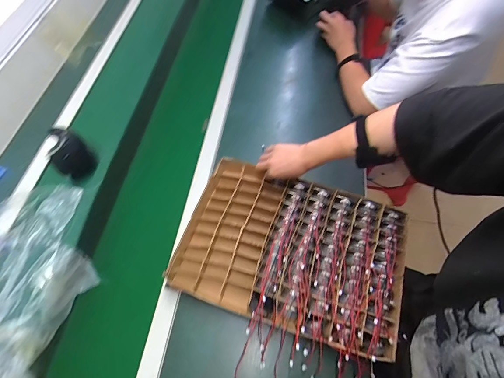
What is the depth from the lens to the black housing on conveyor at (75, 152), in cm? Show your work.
Opposite edges: (48, 130), (90, 176)
Actual size across the line of sight ≈ 15.9 cm
Apparent size = √((90 - 48)² + (176 - 130)²) = 62 px
Focal length ≈ 280 px
Distance = focal length × actual size / apparent size = 280 × 15.9 / 62 = 71.8 cm
